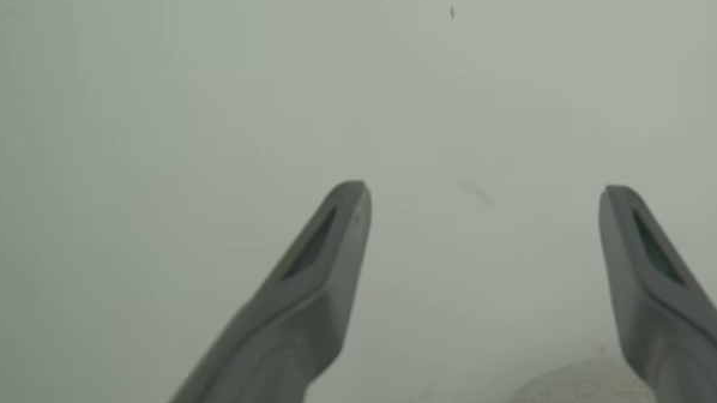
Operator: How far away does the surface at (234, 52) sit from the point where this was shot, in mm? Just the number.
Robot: 513
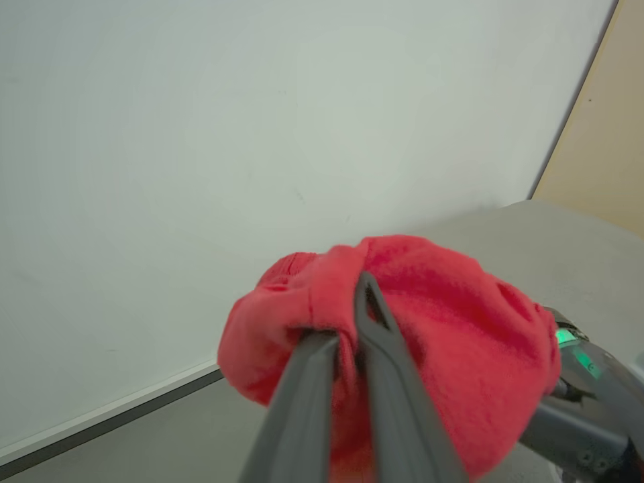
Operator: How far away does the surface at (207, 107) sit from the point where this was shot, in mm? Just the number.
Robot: 483
